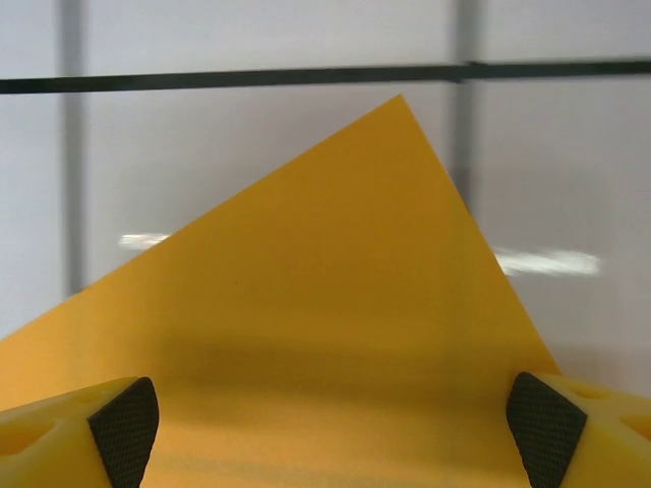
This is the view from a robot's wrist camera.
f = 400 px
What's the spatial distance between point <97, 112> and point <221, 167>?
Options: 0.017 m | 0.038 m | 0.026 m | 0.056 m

0.038 m

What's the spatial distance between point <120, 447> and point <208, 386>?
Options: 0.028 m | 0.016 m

0.028 m

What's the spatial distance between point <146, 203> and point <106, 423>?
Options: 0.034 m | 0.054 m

0.054 m

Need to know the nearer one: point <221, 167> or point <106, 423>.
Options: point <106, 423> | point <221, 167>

point <106, 423>

